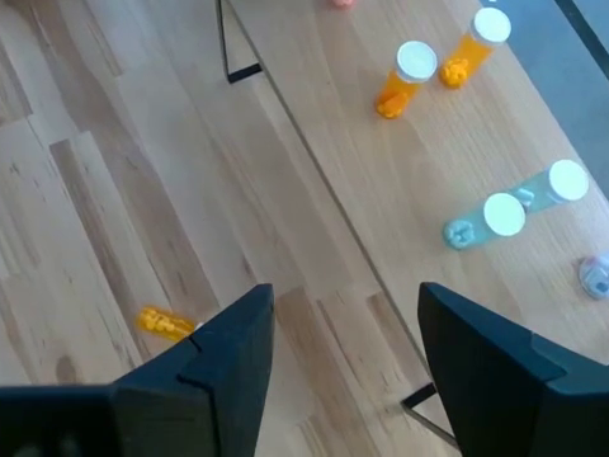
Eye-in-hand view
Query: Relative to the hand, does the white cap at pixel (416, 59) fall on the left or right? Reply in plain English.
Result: Going by the photo, right.
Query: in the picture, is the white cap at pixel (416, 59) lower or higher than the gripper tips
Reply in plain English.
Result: The white cap at pixel (416, 59) is higher in the picture.
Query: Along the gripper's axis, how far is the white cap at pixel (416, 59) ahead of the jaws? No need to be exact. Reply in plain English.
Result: 182 mm forward.
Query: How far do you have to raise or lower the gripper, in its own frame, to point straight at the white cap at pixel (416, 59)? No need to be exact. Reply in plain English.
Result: Roughly 65 mm up.
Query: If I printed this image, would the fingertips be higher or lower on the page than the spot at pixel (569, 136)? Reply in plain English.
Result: The fingertips are lower in the image.
